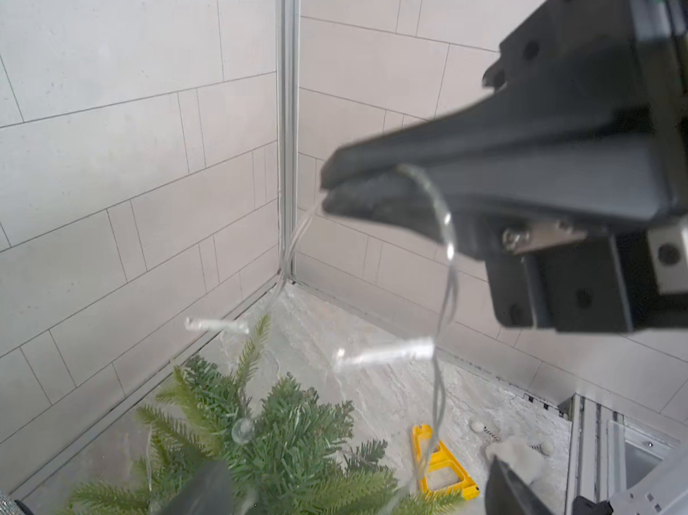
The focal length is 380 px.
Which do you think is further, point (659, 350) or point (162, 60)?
point (659, 350)

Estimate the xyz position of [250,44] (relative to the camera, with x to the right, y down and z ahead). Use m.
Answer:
(-0.166, -0.357, 0.688)

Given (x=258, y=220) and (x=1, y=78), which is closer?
(x=1, y=78)

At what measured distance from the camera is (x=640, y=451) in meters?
0.69

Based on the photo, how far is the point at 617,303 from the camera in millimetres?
105

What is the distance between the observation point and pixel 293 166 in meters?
0.88

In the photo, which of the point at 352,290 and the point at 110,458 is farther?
the point at 352,290

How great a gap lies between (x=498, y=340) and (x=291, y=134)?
24.14 inches

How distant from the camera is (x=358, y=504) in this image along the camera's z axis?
312 millimetres

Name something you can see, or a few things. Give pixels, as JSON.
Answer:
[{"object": "lights", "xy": [385, 353]}]

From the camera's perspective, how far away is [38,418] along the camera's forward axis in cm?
59.2

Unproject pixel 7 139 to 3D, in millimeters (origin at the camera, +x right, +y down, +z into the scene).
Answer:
(-374, -124, 442)

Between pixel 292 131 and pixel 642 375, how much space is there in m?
0.82

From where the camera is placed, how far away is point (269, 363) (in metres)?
0.77

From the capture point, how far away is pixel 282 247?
3.283 ft

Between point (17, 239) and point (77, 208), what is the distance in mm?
74

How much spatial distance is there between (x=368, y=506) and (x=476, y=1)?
2.126 ft

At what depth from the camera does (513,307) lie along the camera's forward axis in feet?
0.43
